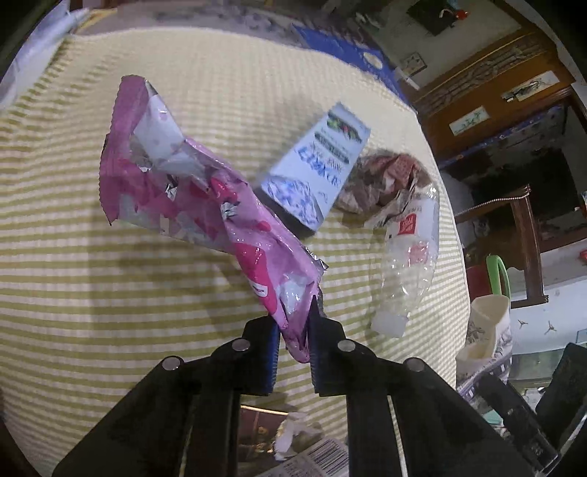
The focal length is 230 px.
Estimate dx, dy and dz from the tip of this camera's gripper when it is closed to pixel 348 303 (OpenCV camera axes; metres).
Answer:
(0.046, 0.012, 0.047)

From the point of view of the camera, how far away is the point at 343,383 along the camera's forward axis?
6.0 cm

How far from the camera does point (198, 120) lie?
0.491 ft

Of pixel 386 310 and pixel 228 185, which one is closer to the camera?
pixel 228 185

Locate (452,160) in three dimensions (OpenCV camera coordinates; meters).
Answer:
(1.773, -0.966, 1.918)

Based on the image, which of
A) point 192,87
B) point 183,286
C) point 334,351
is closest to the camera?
point 334,351

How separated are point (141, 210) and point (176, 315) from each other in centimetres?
7.0

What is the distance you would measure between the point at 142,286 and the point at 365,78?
435 mm

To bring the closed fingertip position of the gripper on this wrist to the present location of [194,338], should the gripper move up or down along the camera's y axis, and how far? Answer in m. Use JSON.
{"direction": "down", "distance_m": 0.020}

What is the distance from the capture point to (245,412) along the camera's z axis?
0.323 feet

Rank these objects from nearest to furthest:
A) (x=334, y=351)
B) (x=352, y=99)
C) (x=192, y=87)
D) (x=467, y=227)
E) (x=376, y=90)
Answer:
(x=334, y=351), (x=192, y=87), (x=352, y=99), (x=376, y=90), (x=467, y=227)

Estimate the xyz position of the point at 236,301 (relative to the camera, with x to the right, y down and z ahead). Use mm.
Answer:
(-36, 34, 137)

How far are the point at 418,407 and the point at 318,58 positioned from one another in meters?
0.393

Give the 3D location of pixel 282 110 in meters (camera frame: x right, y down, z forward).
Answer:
(-0.011, -0.134, 0.193)

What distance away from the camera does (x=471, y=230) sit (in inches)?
91.29

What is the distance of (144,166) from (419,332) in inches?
11.17

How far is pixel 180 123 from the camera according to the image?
141mm

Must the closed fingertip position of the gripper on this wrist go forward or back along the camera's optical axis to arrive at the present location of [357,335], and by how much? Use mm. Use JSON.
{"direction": "forward", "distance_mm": 45}

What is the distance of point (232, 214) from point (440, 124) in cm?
262.9

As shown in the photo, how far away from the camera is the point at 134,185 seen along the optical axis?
67 mm

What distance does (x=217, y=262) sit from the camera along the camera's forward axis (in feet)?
0.448

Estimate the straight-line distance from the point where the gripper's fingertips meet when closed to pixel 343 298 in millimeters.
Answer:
61

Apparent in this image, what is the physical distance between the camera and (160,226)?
0.080 m

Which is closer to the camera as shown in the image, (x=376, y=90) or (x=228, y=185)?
(x=228, y=185)

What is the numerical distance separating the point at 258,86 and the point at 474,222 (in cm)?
351.1

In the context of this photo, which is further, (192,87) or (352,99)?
(352,99)

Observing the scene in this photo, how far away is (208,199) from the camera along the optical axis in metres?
0.077
